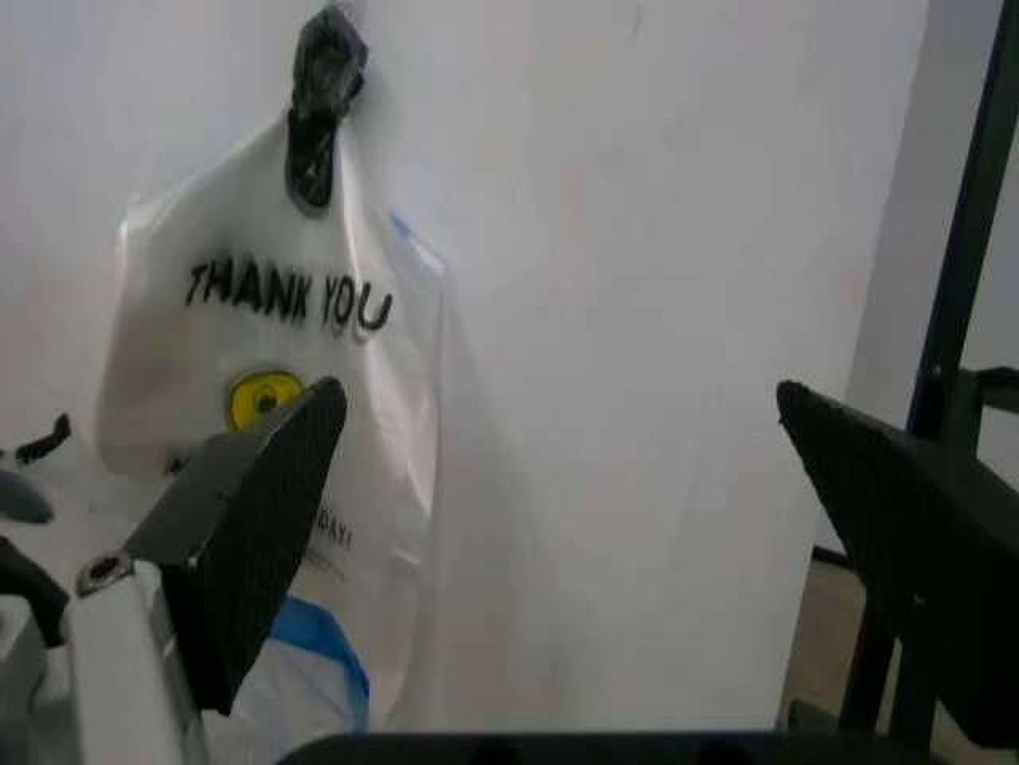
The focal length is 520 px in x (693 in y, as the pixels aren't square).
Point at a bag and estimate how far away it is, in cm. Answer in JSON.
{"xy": [260, 287], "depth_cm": 47.3}
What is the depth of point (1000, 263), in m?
0.84
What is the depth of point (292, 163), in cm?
46.1
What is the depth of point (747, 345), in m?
0.47
